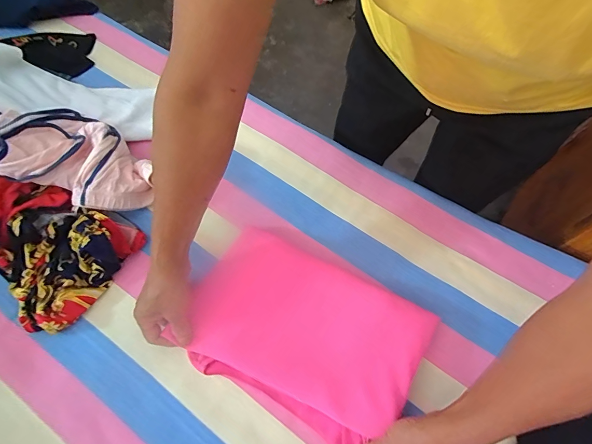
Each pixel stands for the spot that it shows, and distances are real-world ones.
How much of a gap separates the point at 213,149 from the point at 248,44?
0.106 metres

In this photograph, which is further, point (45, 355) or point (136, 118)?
point (136, 118)

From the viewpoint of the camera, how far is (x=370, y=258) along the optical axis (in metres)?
0.495

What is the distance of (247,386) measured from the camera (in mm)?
426

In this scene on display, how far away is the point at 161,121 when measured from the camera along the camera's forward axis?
324 mm

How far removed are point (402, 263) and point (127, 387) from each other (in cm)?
40.5

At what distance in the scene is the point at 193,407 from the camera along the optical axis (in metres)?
0.402

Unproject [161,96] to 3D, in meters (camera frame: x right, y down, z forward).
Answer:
(-0.124, -0.117, 0.314)

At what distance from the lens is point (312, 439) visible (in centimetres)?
39.6

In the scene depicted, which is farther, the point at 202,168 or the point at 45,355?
the point at 45,355

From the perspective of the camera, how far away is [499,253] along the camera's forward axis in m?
0.494

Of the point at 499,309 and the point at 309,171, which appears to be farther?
the point at 309,171

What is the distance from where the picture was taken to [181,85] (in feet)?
0.995

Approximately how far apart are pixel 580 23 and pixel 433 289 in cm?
36.3

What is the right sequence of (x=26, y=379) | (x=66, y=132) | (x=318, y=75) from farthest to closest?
(x=318, y=75) > (x=66, y=132) > (x=26, y=379)

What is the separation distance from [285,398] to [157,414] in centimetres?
15.9

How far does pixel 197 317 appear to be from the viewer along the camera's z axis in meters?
0.434

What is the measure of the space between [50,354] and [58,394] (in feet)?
0.173

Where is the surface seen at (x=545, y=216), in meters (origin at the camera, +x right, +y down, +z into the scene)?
(0.522, -0.012, 0.676)

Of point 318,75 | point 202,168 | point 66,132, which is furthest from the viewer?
point 318,75

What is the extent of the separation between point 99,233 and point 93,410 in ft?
0.745

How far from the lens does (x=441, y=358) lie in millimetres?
420

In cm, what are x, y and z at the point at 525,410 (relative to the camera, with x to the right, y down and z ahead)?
(18.3, 15.0, 25.8)
